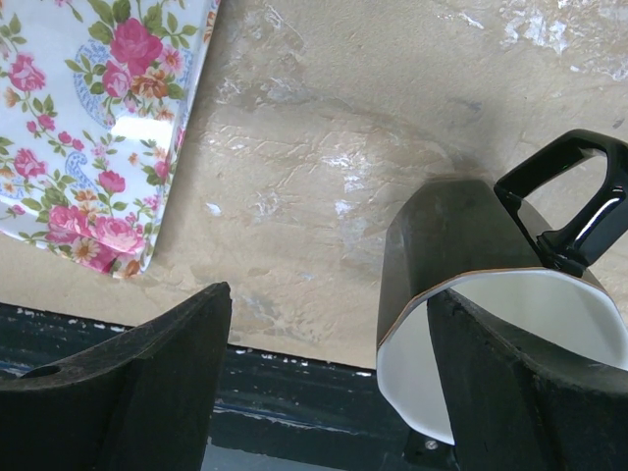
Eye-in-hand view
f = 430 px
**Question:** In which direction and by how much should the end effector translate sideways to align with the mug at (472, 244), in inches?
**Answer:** 2.0in to the right

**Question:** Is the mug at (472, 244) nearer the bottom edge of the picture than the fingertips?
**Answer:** no

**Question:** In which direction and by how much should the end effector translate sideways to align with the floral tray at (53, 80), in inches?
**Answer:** 5.6in to the left

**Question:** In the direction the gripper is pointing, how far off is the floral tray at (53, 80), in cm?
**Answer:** 12.9cm

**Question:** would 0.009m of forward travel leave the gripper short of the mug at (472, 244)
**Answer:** yes

